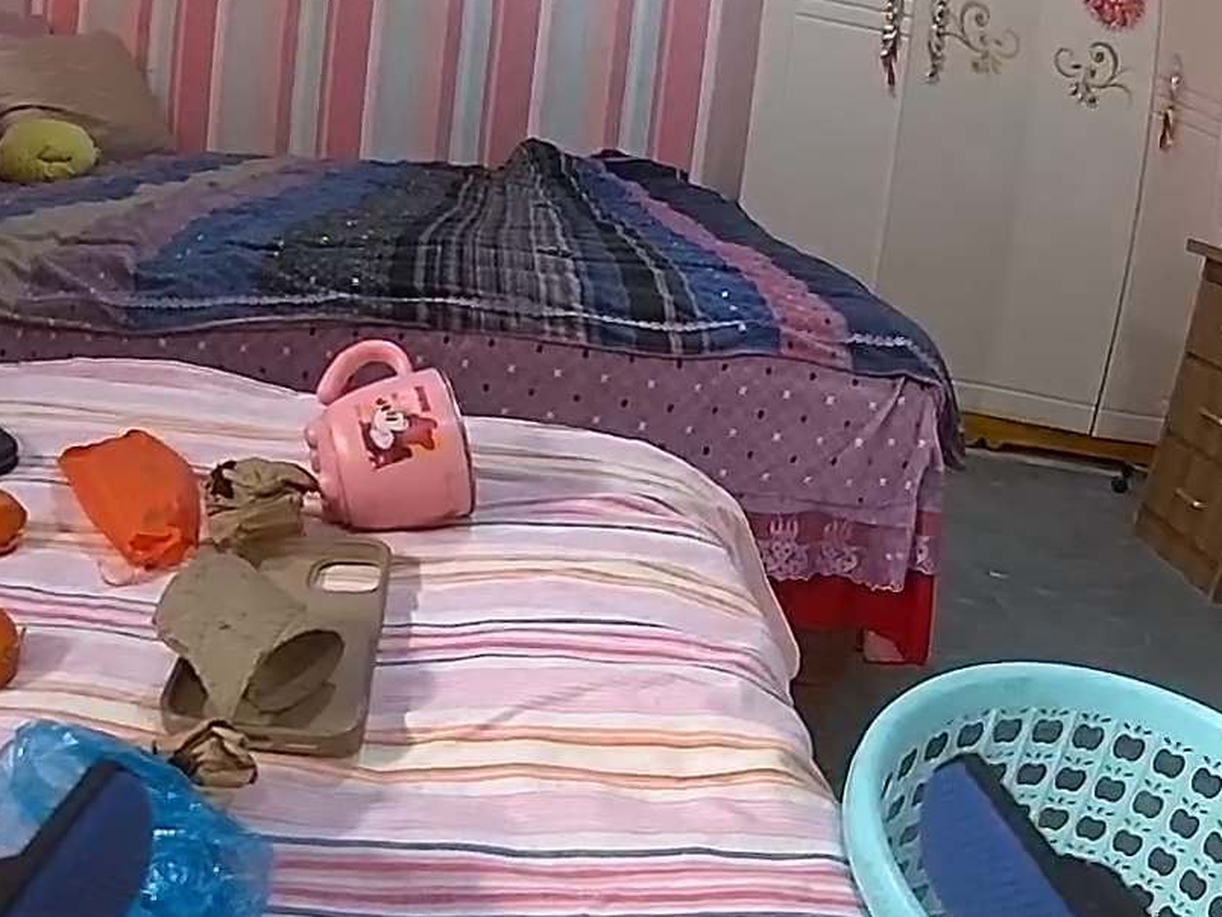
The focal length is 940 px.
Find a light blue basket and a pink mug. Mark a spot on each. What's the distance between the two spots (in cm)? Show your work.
Light blue basket: pixel (1131, 776), depth ≈ 37.2 cm
Pink mug: pixel (389, 447), depth ≈ 44.6 cm
Gap in the image plane ≈ 39.4 cm
Depth gap = 44.6 - 37.2 = 7.4 cm
Straight-line distance = √(gap in the image plane² + depth gap²) = √(39.4² + 7.4²) = 40.1 cm
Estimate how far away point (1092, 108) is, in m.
2.124
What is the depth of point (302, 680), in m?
0.333
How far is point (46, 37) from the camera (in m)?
2.405
